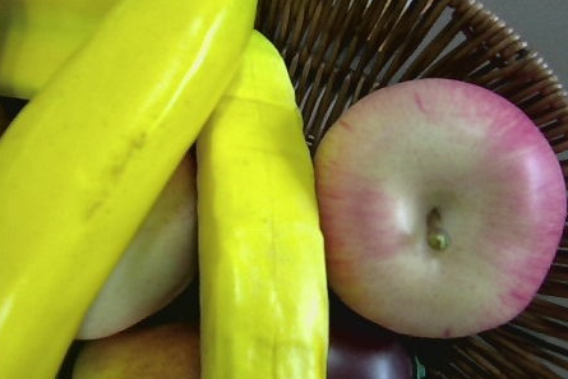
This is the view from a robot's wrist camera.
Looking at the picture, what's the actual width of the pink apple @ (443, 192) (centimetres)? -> 7.1
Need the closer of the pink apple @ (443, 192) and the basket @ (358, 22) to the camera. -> pink apple
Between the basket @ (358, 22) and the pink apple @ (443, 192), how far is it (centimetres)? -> 8.7
